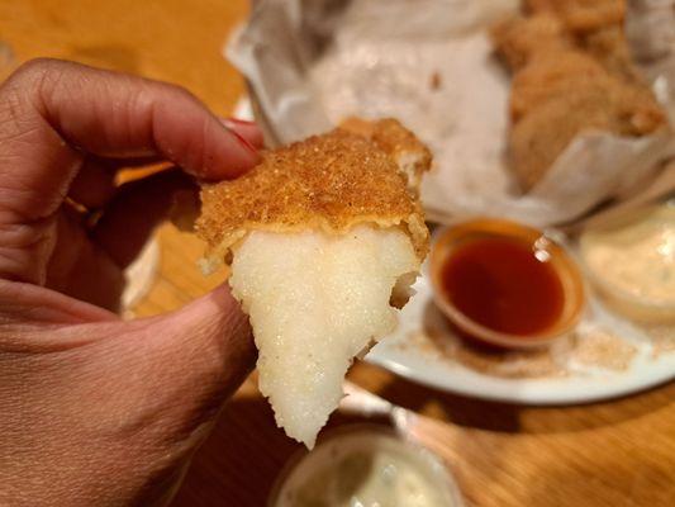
**What's the camera depth reading for the small sauce cup seen at 526,243?**
383 millimetres.

**Camera distance of the fried fish fillet seen at 321,256?**
244 millimetres.

**Range to the spot at 371,176?**
258 millimetres.

**nearer the camera? the spot at 353,96 or the spot at 117,404**
The spot at 117,404.

**Tell me the distance from the viewpoint to the spot at 524,214.**
399 millimetres.

**The fried fish fillet seen at 321,256 from the small sauce cup seen at 526,243, distance?**
159 millimetres.

